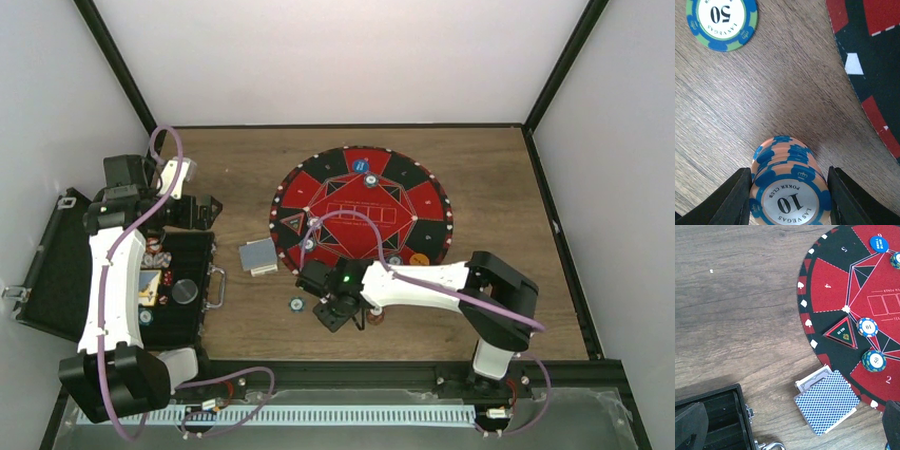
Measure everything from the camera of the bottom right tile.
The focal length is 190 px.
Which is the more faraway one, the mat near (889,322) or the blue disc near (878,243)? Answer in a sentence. Of the two, the mat near (889,322) and the blue disc near (878,243), the farther is the blue disc.
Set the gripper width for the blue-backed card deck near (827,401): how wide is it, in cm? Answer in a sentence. Measured across, the blue-backed card deck near (827,401) comes to 8.7 cm.
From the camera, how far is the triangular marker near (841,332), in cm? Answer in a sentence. The triangular marker near (841,332) is at a depth of 36.7 cm.
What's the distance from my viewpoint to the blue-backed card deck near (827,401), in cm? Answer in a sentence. The blue-backed card deck near (827,401) is at a depth of 29.2 cm.
